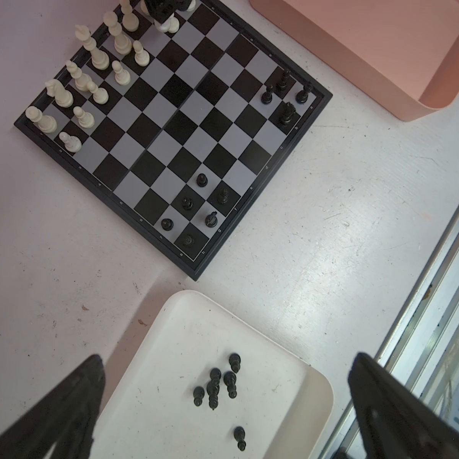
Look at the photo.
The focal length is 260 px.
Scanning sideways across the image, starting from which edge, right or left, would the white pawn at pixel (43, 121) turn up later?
right

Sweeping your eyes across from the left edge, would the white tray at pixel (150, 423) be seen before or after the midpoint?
before

